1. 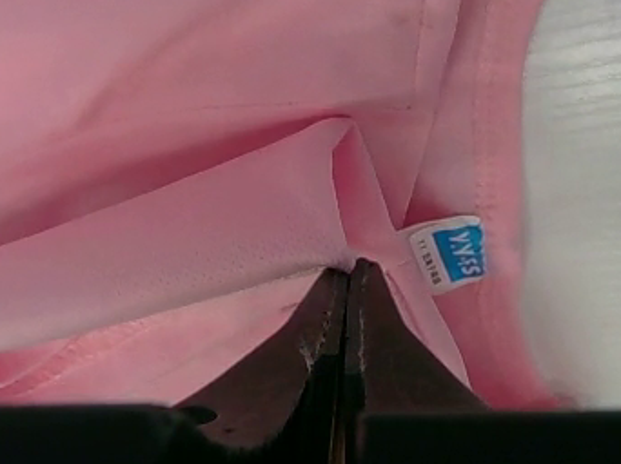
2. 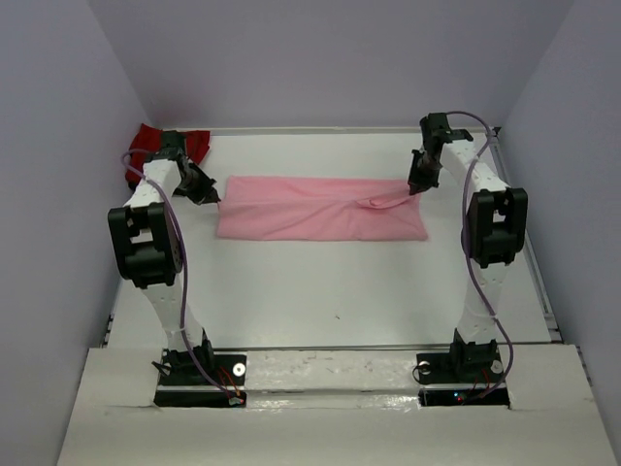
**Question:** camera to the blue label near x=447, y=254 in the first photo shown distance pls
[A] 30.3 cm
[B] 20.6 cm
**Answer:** B

